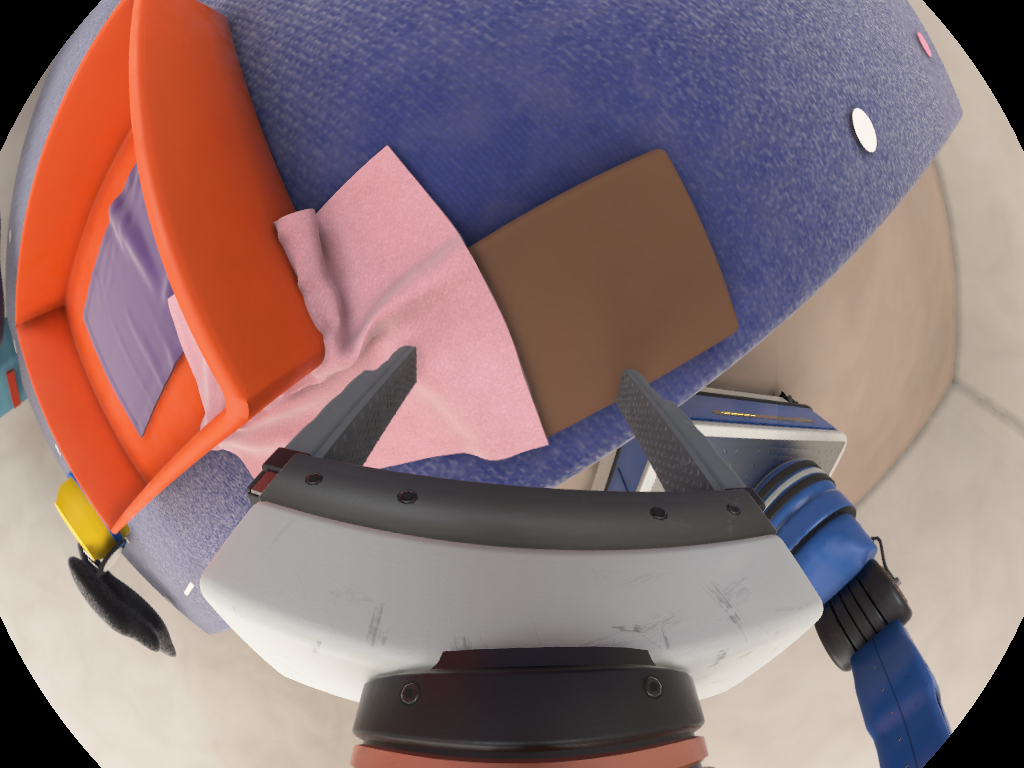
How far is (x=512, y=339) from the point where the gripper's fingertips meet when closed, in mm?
31

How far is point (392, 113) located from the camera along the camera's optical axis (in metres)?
0.18

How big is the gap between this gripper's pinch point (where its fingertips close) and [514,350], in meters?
0.02

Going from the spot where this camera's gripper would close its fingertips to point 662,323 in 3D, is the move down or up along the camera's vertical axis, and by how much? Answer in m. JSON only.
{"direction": "up", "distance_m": 0.037}

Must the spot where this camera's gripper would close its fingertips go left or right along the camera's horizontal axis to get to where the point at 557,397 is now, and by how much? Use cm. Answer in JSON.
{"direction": "right", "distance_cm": 2.8}

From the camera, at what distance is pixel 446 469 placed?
0.30 metres

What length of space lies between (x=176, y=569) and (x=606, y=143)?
125.3 centimetres

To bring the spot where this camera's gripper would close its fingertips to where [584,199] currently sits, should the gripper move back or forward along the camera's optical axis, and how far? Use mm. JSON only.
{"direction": "back", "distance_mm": 19}

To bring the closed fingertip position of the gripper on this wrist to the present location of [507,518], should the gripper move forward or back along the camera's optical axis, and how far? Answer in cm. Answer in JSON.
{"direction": "back", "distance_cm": 14.0}

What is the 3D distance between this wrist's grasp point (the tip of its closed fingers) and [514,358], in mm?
21

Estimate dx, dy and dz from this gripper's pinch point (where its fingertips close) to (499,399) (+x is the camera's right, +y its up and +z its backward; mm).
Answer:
(-13, -16, -31)

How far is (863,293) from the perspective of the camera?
1.961ft

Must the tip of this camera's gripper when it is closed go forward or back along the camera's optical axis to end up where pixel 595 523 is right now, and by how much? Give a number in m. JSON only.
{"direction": "back", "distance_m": 0.140}

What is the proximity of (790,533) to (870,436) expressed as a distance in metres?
1.08

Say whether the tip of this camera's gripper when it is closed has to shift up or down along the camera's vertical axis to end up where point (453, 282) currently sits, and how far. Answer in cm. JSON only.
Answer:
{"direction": "up", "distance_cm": 5.8}

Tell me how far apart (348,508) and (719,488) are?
4.44 inches

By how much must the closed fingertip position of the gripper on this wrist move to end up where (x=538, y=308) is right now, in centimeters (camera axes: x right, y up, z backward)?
(1.3, 4.4, -1.0)

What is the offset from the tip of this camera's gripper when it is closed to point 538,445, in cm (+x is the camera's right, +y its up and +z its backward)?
(1.5, -5.2, -4.5)

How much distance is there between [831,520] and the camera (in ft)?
1.11

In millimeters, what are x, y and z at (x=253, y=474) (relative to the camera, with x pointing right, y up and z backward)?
(-310, -108, -313)
